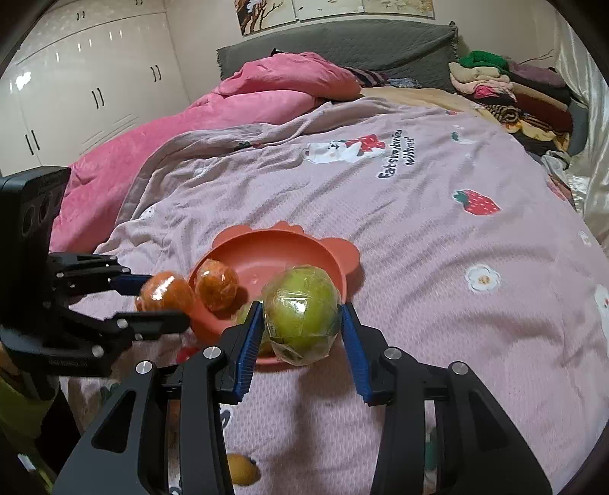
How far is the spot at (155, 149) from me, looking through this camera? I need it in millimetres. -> 396 millimetres
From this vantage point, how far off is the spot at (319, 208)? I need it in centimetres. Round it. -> 28 centimetres
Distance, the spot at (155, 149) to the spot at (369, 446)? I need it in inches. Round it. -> 23 inches
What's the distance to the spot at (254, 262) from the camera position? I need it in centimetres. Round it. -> 24 centimetres
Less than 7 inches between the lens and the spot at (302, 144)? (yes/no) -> No
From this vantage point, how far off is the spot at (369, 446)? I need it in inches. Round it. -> 4 inches
